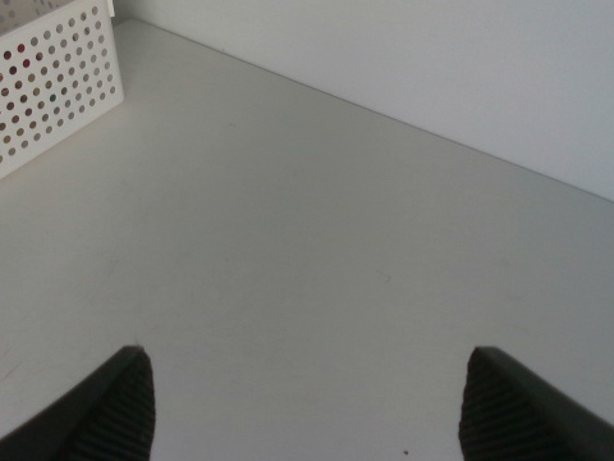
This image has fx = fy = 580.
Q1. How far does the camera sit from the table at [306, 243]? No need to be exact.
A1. 55 cm.

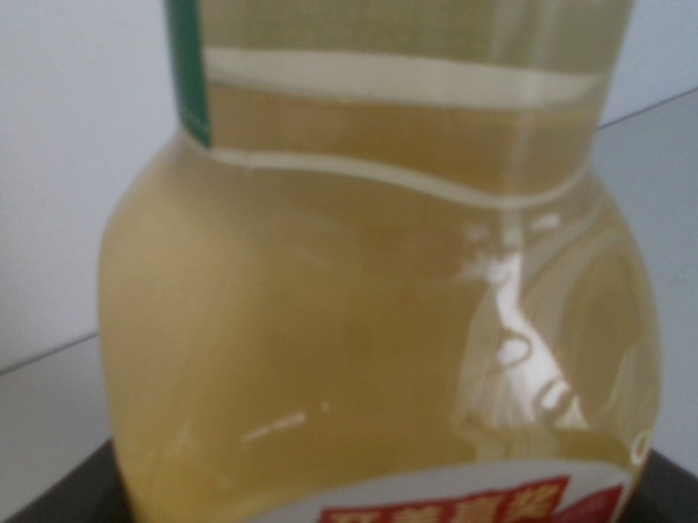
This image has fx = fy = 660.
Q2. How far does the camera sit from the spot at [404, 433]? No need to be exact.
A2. 22 cm.

